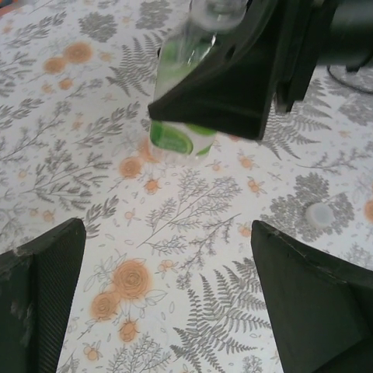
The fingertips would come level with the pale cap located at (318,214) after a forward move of 14.3 centimeters.
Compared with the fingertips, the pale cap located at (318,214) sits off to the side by 19.4 centimeters to the right.
